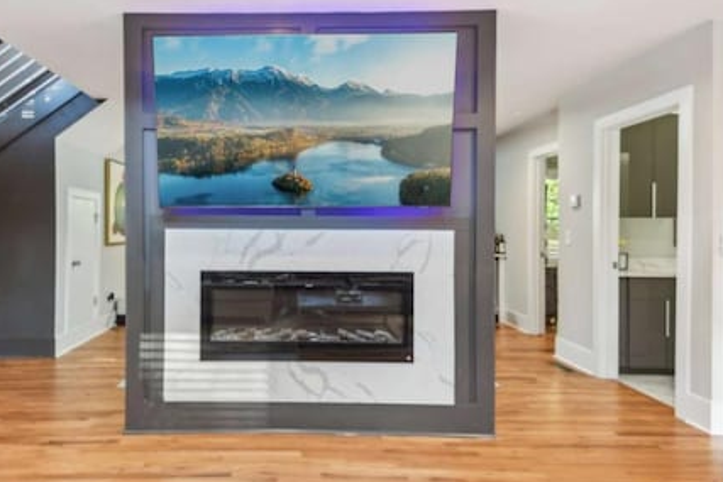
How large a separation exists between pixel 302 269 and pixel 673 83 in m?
2.78

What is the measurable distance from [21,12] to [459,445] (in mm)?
3572

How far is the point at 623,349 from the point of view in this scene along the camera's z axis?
4727mm

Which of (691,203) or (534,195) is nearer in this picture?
(691,203)

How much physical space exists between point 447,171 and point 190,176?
59.5 inches

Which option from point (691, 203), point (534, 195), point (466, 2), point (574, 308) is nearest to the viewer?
point (466, 2)

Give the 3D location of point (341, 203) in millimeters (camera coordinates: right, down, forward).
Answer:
(-131, -221, 3171)

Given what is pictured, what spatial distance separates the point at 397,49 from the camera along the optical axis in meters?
3.09

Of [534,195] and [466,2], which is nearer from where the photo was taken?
[466,2]

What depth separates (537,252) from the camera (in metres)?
6.45

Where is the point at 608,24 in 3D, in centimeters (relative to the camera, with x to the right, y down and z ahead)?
(150, -133, 347)

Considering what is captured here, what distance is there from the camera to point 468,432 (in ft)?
10.5

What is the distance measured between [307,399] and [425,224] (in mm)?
1267

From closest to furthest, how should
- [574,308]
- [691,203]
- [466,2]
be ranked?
[466,2] < [691,203] < [574,308]

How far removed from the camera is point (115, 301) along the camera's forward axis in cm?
639

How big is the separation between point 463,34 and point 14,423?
360 cm

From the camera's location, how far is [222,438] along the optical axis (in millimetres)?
3019

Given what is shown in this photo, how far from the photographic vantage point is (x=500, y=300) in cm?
741

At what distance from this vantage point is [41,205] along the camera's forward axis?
4.82 m

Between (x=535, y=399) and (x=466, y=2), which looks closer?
(x=466, y=2)

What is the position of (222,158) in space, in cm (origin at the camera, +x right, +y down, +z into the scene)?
(-83, -49, 308)

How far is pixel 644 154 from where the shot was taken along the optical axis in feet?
16.9

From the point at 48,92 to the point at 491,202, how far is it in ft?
14.2
